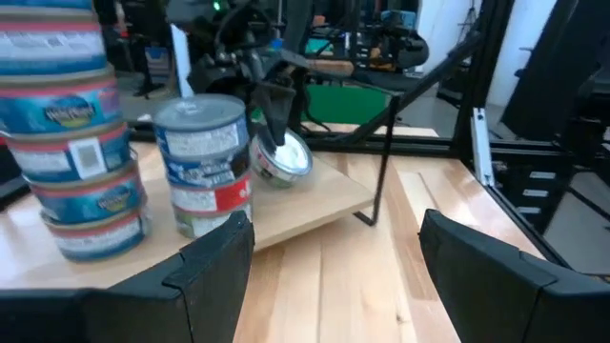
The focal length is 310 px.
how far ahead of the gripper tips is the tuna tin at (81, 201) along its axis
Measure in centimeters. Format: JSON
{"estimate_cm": 12.6}
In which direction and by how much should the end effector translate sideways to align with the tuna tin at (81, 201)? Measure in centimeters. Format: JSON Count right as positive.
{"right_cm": -19.2}
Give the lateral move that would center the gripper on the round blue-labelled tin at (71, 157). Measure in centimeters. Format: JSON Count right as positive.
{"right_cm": -18.7}
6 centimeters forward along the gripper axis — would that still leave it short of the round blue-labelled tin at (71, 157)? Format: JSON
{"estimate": true}
